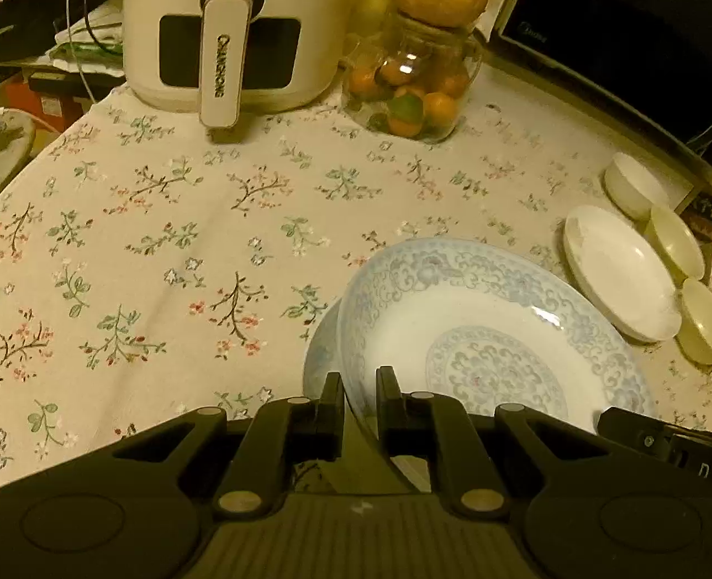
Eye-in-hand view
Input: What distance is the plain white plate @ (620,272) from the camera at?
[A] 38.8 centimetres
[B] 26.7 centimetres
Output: [A]
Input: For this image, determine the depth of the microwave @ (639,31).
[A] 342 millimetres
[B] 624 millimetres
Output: [A]
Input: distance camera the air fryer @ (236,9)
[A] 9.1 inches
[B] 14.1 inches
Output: [A]
